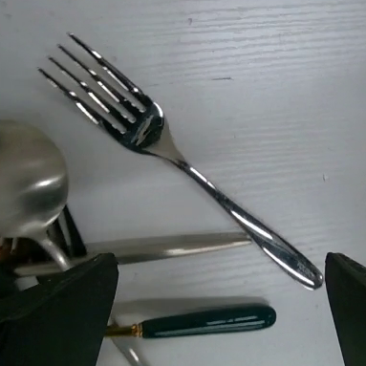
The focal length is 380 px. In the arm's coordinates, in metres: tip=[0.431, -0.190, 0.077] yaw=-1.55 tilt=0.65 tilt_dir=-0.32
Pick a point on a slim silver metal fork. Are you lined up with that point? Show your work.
Slim silver metal fork: at (200, 178)
Where the gripper would land if it went straight down: (194, 220)
Error right in the picture ≈ 0.003 m
Error up in the picture ≈ 0.024 m
Picture right, in the arm's axes = (cos(yaw), sin(yaw)) = (cos(-1.55), sin(-1.55)) = (0.021, -1.000)
Picture up, in the arm's axes = (-sin(yaw), cos(yaw)) = (1.000, 0.021)
Move = error right × picture right + error up × picture up = 0.003 × (0.021, -1.000) + 0.024 × (1.000, 0.021) = (0.024, -0.002) m
New position = tip + move = (0.431, -0.190) + (0.024, -0.002) = (0.455, -0.192) m
Length of the move = √(0.024² + (-0.002)²) = 0.024 m
Lined up (within 0.02 m)? 0.024 ≥ 0.02, so no
